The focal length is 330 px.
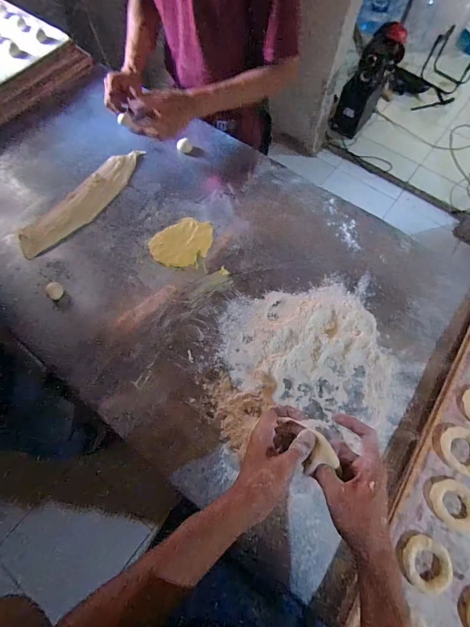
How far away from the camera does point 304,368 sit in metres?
0.564

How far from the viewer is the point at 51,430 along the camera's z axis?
0.507 m

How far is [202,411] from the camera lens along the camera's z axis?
53.8 cm

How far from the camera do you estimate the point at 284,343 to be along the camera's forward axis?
0.571m

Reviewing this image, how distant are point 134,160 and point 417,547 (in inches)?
33.34

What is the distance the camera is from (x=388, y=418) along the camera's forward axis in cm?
53.9

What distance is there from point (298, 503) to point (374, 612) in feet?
0.557

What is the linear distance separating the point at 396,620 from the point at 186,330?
43.9 centimetres

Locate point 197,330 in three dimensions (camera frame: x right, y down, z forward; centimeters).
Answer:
(-6.8, 2.9, 58.7)

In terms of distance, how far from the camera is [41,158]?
73.8 cm

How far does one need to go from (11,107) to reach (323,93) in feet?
4.796

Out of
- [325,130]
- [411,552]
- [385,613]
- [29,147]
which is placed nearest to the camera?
[385,613]

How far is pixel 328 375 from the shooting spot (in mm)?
563

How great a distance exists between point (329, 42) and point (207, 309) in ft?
5.324

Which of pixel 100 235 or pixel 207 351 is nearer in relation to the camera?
pixel 207 351

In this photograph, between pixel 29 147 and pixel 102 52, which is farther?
pixel 102 52

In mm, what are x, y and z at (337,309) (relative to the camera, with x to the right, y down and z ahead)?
(184, -9, 593)

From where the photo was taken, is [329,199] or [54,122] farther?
[54,122]

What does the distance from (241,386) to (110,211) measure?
45.4 cm

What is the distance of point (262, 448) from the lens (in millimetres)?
396

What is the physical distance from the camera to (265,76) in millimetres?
1637

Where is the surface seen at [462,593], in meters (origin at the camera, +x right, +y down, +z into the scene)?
(0.285, 0.350, 0.428)

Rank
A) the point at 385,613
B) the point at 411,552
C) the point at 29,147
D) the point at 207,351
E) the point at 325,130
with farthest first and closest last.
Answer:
the point at 325,130
the point at 29,147
the point at 207,351
the point at 411,552
the point at 385,613
